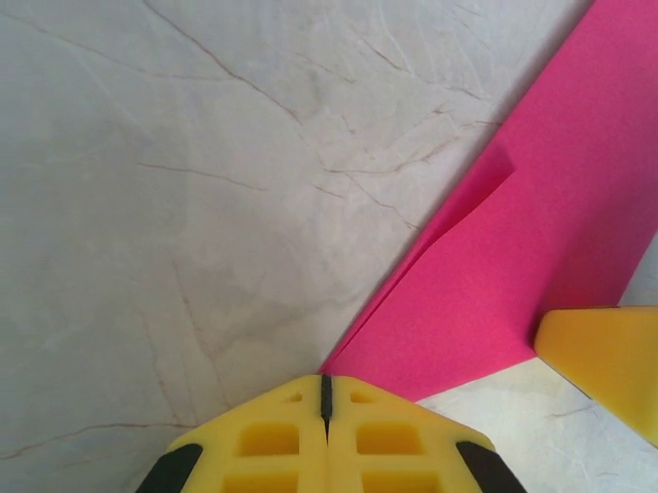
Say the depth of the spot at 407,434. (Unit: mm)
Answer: Roughly 71mm from the viewpoint.
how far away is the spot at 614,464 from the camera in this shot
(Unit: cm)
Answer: Its depth is about 17.1cm.
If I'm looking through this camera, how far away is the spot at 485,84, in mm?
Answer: It's roughly 106mm from the lens.
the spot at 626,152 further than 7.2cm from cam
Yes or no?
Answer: yes
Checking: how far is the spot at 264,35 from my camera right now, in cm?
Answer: 7.8cm.
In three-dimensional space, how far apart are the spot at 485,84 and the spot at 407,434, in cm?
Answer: Approximately 8.8cm.
